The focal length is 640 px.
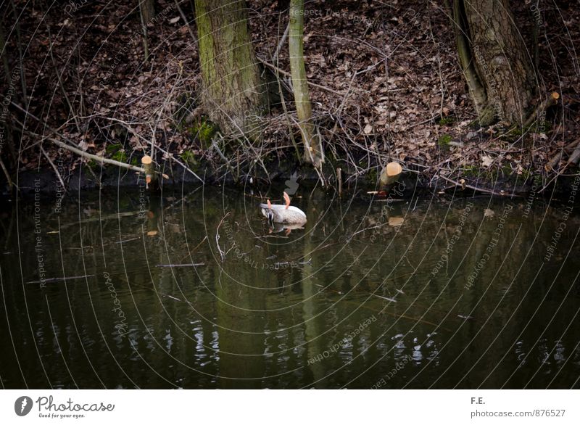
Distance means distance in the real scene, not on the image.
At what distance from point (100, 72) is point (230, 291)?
7.85 m

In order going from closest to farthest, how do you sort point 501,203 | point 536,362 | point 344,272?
point 536,362
point 344,272
point 501,203

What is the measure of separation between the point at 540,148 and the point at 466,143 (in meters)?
1.17

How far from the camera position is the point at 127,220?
9.54 metres

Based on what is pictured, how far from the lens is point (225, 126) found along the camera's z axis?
11555 mm

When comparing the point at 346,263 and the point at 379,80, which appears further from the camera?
the point at 379,80

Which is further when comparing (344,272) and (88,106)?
(88,106)

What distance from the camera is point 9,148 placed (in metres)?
10.9

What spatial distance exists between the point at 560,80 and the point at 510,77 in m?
1.09

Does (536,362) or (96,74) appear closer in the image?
(536,362)

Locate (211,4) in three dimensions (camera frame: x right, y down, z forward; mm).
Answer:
(-1385, -3657, 11188)

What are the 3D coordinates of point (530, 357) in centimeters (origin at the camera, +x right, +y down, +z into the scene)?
(187, 113, 494)

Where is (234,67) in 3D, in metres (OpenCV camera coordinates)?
(-1.00, -2.60, 11.43)

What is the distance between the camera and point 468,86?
11344mm

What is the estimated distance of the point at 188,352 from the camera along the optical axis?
17.1ft

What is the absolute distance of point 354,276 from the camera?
6797 millimetres

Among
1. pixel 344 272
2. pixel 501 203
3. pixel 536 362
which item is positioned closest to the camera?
pixel 536 362

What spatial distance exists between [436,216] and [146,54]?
7052 mm

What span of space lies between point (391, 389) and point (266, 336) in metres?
1.32

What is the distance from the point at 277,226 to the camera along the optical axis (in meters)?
8.85

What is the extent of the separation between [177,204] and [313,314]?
510 cm

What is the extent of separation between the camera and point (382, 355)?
507cm

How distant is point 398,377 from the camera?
4.73m
